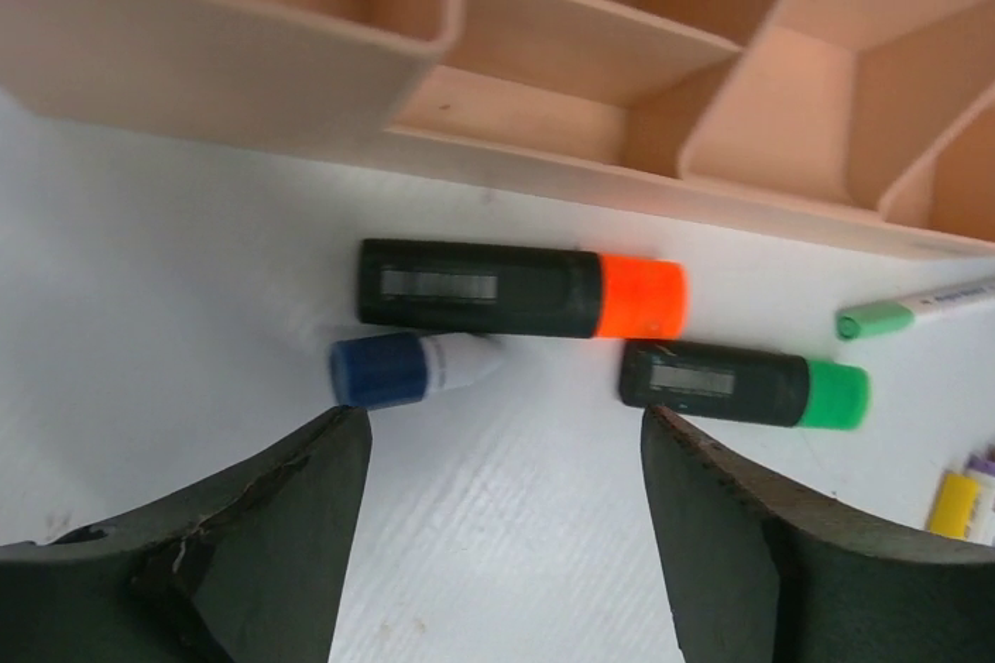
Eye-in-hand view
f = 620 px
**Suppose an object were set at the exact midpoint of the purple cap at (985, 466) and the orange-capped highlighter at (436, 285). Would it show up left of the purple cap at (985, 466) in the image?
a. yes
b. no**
a. yes

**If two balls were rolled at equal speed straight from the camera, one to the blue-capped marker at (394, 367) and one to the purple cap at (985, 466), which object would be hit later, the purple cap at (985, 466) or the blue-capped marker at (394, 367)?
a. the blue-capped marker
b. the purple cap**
b. the purple cap

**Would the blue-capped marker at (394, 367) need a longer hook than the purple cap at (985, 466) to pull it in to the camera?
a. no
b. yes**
a. no

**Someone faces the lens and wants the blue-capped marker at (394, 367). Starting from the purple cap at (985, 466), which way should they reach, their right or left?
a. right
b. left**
a. right

